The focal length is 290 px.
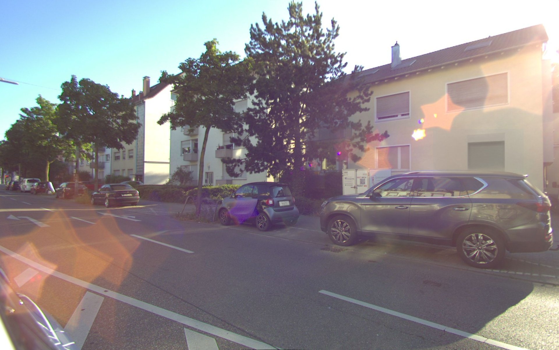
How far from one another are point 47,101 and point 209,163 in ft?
63.9

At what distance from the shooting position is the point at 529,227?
5003 mm

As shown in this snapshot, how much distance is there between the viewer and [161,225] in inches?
414

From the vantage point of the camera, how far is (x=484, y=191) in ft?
17.9

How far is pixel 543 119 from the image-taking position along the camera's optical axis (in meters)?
13.3

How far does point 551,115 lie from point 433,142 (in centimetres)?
664

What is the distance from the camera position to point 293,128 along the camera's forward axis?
15.0 m

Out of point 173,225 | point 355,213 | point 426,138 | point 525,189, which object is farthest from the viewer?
point 426,138

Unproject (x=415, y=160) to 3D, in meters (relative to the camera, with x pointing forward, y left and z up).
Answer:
(16.92, -8.20, 0.76)

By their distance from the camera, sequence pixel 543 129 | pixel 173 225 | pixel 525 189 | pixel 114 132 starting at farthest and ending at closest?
pixel 114 132, pixel 543 129, pixel 173 225, pixel 525 189

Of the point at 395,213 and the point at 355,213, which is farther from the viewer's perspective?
the point at 355,213

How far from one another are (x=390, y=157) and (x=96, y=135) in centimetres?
2051

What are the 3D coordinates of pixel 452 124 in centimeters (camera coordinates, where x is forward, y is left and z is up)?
(1575, -961, 262)

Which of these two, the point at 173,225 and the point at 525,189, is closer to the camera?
the point at 525,189

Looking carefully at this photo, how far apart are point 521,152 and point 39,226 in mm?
19991

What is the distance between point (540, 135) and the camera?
44.0 ft

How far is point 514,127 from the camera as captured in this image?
46.0 feet

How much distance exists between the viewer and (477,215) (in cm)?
540

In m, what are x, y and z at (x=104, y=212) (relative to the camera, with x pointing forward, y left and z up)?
(15.22, 8.95, -1.95)

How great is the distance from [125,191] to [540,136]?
21713mm

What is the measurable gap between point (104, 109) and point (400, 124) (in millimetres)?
19233

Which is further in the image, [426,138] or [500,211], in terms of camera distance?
[426,138]

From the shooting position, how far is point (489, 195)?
541 centimetres
